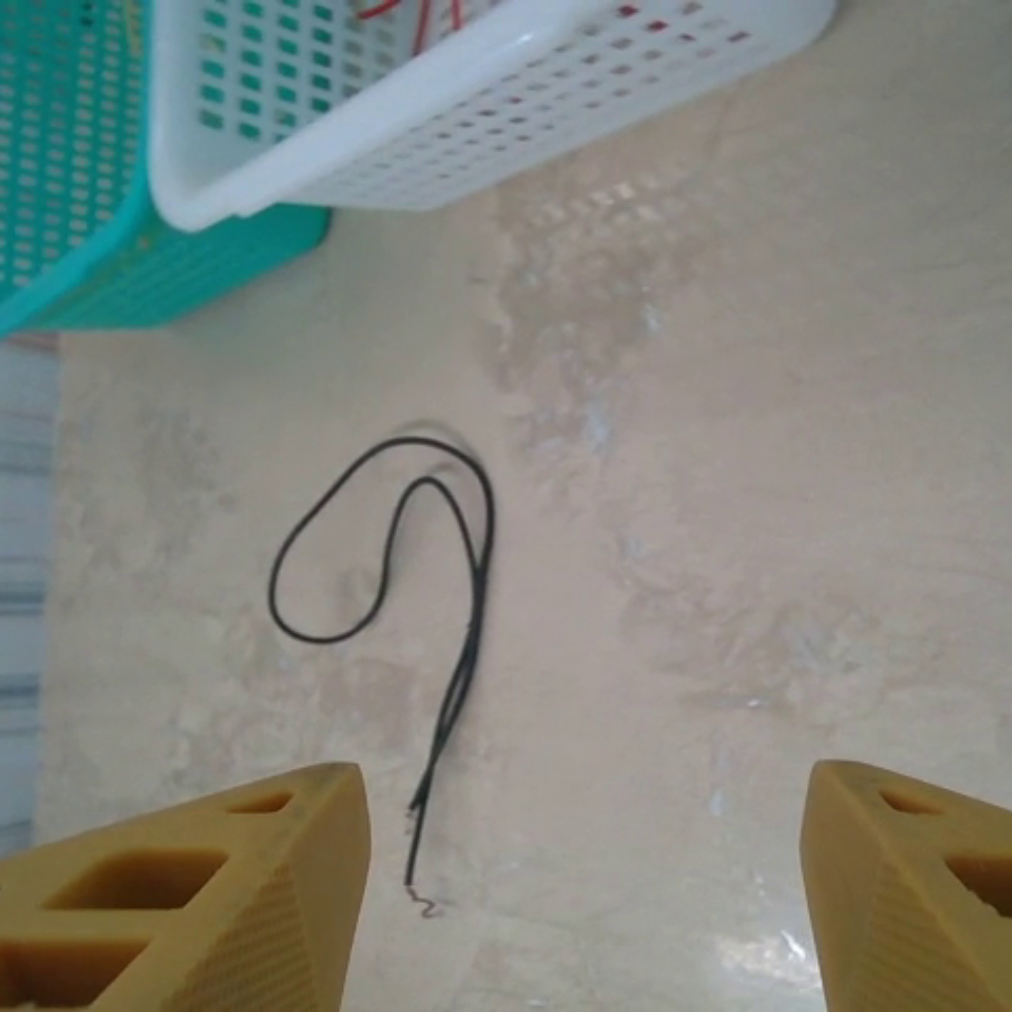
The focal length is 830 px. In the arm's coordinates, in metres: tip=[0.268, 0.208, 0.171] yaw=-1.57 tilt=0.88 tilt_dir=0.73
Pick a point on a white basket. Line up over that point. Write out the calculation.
White basket: at (283, 100)
Going straight down, the gripper lands at: (976, 698)
Offset right in the image: about -0.228 m
Offset up in the image: about 0.228 m
Image right, in the arm's axes = (cos(yaw), sin(yaw)) = (cos(-1.57), sin(-1.57)) = (0.001, -1.000)
Image up, in the arm's axes = (-sin(yaw), cos(yaw)) = (1.000, 0.001)
Move = offset right * image right + offset up * image up = -0.228 * (0.001, -1.000) + 0.228 * (1.000, 0.001) = (0.228, 0.228) m
New position = tip + move = (0.268, 0.208) + (0.228, 0.228) = (0.496, 0.436) m
Distance to move = sqrt(0.228^2 + 0.228^2) = 0.322 m
Lined up before moving (within 0.02 m)? 0.322 >= 0.02, so no
